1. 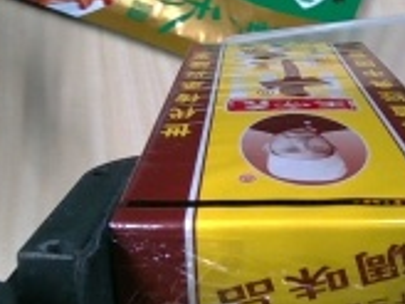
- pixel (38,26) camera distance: 34cm
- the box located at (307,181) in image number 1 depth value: 8cm
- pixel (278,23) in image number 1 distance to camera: 34cm
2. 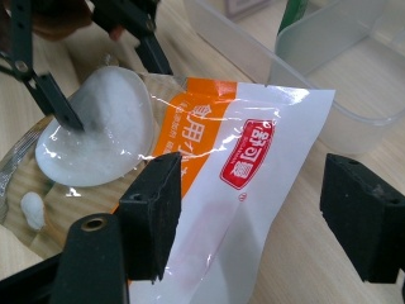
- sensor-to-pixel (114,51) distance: 29cm
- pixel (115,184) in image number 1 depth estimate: 9cm
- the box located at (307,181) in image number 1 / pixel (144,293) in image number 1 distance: 3cm
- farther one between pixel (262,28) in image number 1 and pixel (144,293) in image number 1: pixel (262,28) in image number 1
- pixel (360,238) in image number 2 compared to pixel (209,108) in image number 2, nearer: pixel (360,238) in image number 2
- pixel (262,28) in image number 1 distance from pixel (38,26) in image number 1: 14cm
